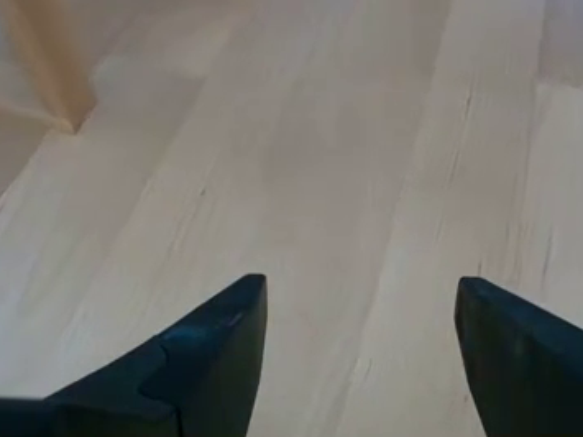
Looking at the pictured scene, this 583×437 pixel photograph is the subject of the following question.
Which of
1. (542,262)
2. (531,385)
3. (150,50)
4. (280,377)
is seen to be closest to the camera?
(531,385)

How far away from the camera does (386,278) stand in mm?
186

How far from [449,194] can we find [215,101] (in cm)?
10.2

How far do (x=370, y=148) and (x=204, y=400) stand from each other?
0.527 feet

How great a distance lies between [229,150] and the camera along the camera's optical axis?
210mm

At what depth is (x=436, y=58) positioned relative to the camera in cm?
24.1

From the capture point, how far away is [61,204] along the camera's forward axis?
19.4 cm

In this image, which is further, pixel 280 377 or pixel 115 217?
pixel 115 217

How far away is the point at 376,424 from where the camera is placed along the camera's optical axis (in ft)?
0.529

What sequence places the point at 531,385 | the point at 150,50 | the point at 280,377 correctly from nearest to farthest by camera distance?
the point at 531,385 < the point at 280,377 < the point at 150,50

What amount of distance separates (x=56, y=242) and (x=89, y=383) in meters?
0.136

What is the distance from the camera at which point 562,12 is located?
0.262m

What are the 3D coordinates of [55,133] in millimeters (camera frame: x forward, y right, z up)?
(210, -93, 33)

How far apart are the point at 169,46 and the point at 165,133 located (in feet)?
0.161

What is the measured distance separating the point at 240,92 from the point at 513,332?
170 mm

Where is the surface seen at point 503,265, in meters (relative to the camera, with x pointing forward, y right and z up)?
(0.190, 0.077, -0.017)

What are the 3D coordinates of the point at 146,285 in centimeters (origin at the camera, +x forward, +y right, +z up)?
(18.0, -4.8, -2.2)

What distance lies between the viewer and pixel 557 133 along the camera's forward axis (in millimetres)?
222

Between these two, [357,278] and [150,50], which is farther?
[150,50]

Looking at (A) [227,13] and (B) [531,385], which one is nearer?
(B) [531,385]

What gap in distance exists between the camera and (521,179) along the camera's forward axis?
20.9 centimetres

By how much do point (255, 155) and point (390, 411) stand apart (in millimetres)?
105

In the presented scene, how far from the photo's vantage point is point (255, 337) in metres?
0.092
